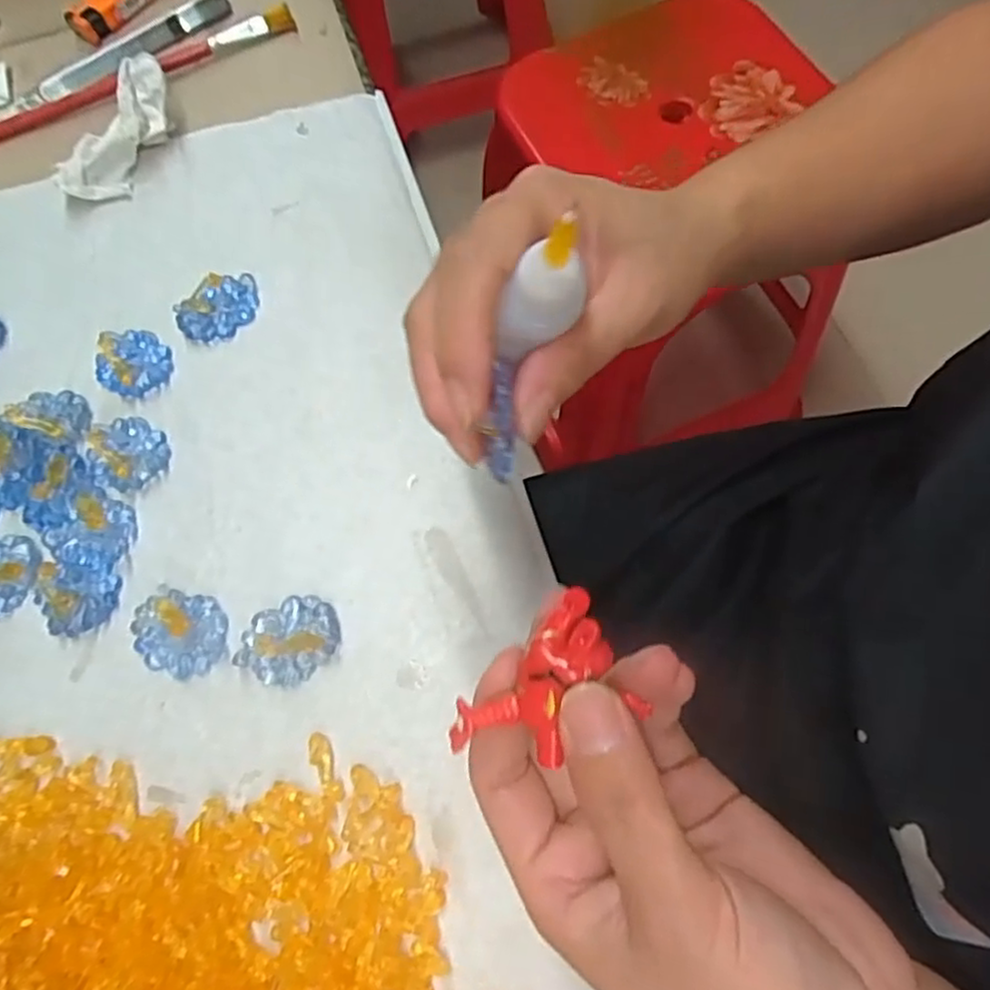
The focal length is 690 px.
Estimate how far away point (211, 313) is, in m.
0.305
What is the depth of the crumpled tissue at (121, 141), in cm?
34.9
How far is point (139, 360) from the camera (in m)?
0.301
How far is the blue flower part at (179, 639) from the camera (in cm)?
25.7
